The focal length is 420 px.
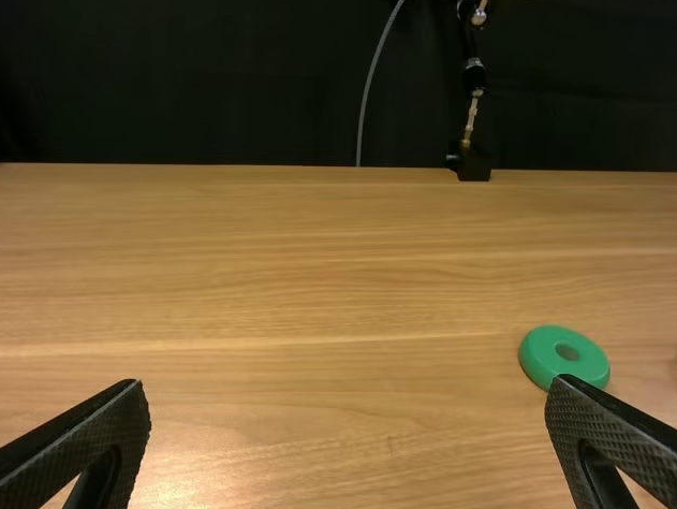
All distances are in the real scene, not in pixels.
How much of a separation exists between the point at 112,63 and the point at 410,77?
0.42 meters

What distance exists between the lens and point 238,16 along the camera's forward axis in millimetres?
564

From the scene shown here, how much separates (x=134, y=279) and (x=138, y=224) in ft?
0.32

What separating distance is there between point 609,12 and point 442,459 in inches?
28.30

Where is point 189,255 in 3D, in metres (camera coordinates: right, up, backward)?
(-0.140, 0.000, -0.393)

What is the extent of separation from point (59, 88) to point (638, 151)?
0.95 m

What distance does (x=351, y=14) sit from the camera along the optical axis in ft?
1.91

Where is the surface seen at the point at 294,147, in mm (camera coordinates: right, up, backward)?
(-70, 170, -668)

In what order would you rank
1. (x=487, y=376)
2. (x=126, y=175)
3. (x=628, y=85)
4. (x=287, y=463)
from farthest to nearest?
(x=628, y=85), (x=126, y=175), (x=487, y=376), (x=287, y=463)

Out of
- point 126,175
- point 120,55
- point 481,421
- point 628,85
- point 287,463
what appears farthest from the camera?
point 628,85

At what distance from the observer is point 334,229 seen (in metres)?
0.45

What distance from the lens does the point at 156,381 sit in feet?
0.89

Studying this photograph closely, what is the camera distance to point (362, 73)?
24.52 inches

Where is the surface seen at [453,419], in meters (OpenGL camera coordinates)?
(0.072, -0.103, -0.261)

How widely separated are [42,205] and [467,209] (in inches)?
19.11

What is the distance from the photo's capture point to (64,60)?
1.853 feet

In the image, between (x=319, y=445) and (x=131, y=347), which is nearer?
(x=319, y=445)

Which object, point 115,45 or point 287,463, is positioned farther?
point 115,45

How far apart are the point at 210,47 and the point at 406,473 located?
1.897ft

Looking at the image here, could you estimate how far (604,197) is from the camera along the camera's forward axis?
57.4 cm

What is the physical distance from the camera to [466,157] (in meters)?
0.58

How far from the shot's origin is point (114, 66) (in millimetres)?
574

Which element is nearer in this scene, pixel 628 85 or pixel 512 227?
pixel 512 227
